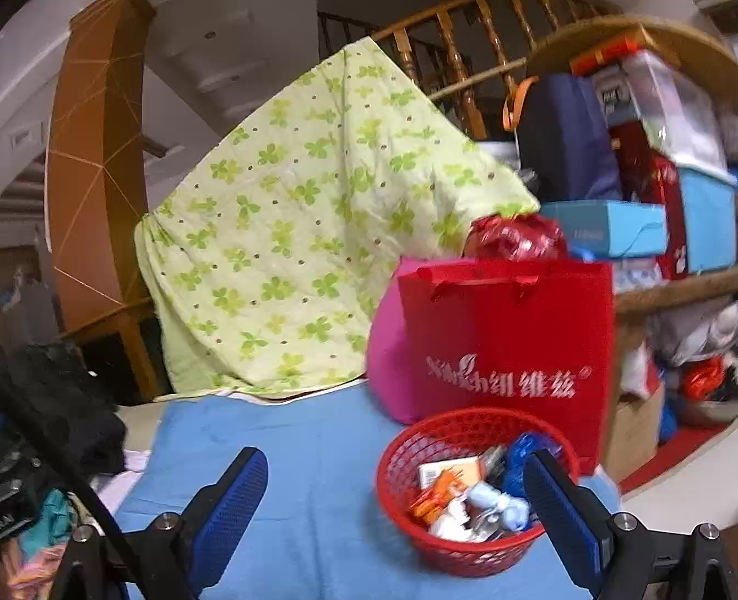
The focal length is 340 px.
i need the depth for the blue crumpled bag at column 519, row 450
Approximately 0.359 m.

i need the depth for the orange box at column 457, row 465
Approximately 0.376 m.

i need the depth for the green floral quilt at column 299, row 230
Approximately 1.252 m.

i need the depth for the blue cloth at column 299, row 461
Approximately 0.636 m.

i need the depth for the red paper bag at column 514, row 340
Approximately 0.414 m.

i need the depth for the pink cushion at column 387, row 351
Approximately 0.734 m.

